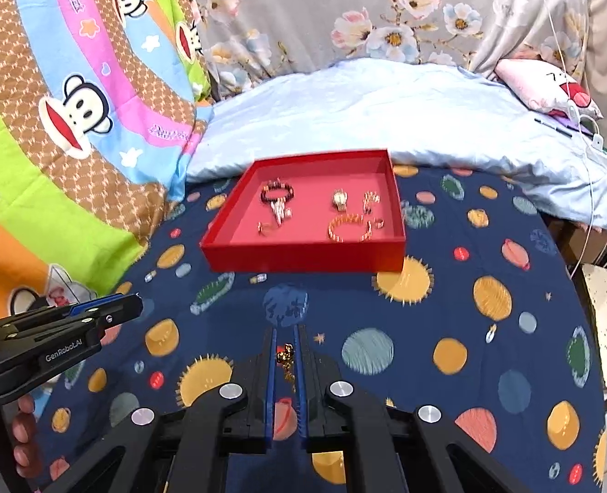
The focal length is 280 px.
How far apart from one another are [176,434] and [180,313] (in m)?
0.294

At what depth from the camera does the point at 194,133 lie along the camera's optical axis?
0.689m

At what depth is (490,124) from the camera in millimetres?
552

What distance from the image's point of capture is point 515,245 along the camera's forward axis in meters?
0.309

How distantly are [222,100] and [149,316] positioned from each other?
3.662 feet

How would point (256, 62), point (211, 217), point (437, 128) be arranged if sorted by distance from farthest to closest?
point (256, 62) > point (437, 128) > point (211, 217)

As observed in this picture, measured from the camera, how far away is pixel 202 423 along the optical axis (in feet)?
0.197

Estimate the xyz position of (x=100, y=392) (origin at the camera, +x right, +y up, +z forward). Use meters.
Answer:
(-0.246, -0.175, 0.245)

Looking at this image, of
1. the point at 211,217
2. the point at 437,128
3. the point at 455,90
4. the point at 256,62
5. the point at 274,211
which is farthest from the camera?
the point at 256,62

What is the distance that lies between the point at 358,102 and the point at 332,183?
400mm

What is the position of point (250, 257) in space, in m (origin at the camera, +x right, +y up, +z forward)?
(-0.064, -0.013, 0.335)

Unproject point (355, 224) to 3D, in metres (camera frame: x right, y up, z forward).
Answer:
(0.073, 0.031, 0.392)

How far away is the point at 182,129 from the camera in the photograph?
26.35 inches

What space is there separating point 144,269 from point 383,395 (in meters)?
0.392

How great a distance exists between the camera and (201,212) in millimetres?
503

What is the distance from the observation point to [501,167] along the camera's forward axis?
1.431ft

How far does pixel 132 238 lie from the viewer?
0.450m

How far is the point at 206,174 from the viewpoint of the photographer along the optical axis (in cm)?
56.8

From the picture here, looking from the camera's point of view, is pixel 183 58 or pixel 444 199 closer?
pixel 444 199

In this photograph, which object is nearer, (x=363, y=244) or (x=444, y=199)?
(x=363, y=244)

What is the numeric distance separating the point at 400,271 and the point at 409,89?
0.796 m

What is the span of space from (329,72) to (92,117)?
93.6cm

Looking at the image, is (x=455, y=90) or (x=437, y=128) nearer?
(x=437, y=128)
